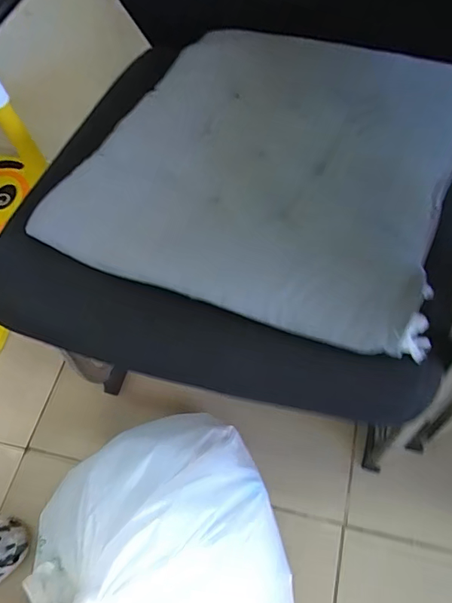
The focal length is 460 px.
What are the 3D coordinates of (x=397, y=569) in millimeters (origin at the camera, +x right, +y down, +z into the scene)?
(281, 440, 720)

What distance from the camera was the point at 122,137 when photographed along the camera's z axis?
21.70 inches

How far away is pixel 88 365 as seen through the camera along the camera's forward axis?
0.800 meters

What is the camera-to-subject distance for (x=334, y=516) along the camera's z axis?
75.1cm

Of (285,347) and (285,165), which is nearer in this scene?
(285,347)

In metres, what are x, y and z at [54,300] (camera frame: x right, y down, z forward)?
(-0.185, -0.001, 0.497)

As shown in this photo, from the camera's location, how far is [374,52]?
605 mm

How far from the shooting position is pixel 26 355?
0.989 metres

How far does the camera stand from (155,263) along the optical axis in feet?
1.537

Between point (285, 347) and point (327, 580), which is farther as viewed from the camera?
point (327, 580)

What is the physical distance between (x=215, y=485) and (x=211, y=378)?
25.8 centimetres

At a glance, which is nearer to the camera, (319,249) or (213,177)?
(319,249)

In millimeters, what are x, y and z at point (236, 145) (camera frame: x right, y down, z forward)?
(13, -180, 538)

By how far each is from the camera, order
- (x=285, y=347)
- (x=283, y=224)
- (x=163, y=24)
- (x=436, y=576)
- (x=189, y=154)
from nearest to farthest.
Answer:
(x=285, y=347) < (x=283, y=224) < (x=189, y=154) < (x=163, y=24) < (x=436, y=576)

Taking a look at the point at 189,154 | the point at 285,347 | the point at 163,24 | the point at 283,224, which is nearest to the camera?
the point at 285,347

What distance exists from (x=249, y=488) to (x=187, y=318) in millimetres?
353

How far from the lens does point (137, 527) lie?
1.837 feet

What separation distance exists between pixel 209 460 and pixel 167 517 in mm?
118

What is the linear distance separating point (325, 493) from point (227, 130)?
0.600m

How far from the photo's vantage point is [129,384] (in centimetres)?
91.0

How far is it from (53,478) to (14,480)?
70 mm

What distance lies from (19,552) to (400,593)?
2.080 feet

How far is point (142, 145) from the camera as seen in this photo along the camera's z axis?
1.793 ft
